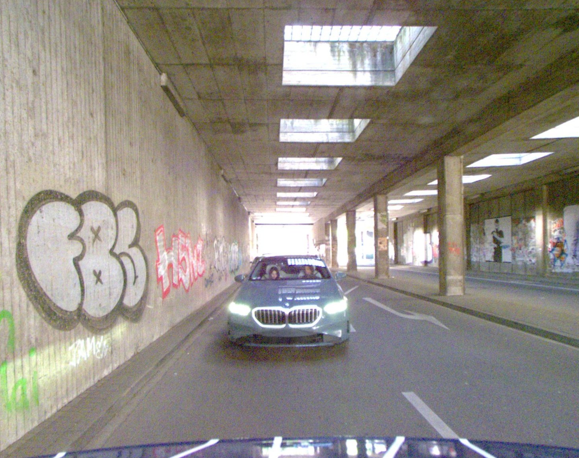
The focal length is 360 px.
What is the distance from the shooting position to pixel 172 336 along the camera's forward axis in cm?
688

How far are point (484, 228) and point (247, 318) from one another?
22.7m

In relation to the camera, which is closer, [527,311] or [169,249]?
[169,249]

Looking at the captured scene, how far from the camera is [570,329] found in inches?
261

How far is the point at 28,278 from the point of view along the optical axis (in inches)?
119

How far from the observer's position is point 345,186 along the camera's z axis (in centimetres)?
1838

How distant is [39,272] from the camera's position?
3.17 m

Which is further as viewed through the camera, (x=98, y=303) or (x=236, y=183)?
(x=236, y=183)

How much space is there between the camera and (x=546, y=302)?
10626 millimetres

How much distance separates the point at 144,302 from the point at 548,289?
14998 millimetres

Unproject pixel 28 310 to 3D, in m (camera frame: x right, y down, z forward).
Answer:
(-2.26, 0.71, 2.99)

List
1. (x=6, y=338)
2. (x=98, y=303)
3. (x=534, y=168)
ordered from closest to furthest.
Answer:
1. (x=6, y=338)
2. (x=98, y=303)
3. (x=534, y=168)

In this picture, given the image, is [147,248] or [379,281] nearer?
[147,248]

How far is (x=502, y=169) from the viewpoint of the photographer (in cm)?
1573

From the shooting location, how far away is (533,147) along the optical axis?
12.2 m

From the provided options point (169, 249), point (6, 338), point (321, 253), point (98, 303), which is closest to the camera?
point (6, 338)

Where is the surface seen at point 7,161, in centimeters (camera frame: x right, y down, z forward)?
(-229, -54, 289)

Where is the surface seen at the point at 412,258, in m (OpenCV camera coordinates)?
(11.97, 3.00, 35.83)

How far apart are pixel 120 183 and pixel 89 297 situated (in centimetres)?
169

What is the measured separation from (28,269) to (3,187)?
0.71 metres

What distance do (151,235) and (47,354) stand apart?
3180 millimetres

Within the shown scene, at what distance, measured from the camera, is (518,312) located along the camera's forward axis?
27.2ft

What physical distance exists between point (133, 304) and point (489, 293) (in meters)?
12.2
